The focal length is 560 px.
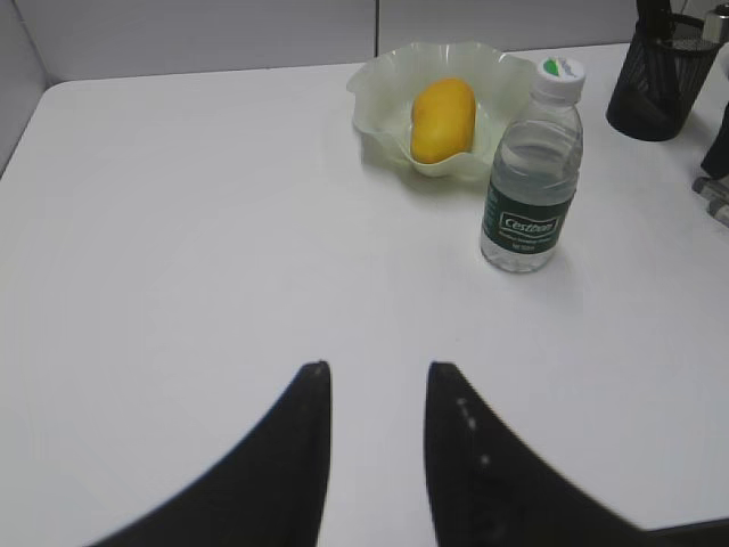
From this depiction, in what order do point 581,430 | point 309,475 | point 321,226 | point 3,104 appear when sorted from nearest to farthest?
point 309,475
point 581,430
point 321,226
point 3,104

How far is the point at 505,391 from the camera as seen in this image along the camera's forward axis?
15.07 inches

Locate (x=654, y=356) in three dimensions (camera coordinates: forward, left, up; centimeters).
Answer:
(40.2, -20.6, -7.3)

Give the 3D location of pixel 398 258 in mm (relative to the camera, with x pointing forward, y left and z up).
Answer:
(467, -28, -4)

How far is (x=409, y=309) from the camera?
430mm

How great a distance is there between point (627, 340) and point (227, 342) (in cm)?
29.2

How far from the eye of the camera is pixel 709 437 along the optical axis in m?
0.36

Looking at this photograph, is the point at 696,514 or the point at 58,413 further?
the point at 58,413

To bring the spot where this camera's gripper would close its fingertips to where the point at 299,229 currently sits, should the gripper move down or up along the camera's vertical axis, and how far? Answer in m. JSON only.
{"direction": "up", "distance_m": 0.056}

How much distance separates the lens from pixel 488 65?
603mm

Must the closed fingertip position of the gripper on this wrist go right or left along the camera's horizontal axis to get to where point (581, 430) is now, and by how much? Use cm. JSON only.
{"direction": "right", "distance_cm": 13.7}

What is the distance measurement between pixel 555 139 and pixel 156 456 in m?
0.33

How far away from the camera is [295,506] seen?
7.4 centimetres

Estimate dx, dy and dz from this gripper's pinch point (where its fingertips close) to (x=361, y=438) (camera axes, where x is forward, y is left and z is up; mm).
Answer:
(240, 5, -83)

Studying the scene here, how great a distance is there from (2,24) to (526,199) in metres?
0.55

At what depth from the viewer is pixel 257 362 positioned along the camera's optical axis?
399 mm

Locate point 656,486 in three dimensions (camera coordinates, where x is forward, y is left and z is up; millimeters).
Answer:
(340, -176, -140)

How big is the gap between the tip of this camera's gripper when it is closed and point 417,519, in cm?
24.0

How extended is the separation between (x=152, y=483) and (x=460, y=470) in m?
0.31

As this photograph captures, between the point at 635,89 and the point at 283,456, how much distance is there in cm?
58.0

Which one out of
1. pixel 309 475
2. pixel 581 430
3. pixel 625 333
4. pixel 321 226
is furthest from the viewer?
pixel 321 226

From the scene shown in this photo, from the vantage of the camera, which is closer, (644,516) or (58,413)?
(644,516)

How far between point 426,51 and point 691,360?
15.66 inches

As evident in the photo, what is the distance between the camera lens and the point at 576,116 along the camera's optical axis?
14.67 inches

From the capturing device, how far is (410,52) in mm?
606

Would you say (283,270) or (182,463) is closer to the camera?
(182,463)

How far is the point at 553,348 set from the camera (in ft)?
1.33
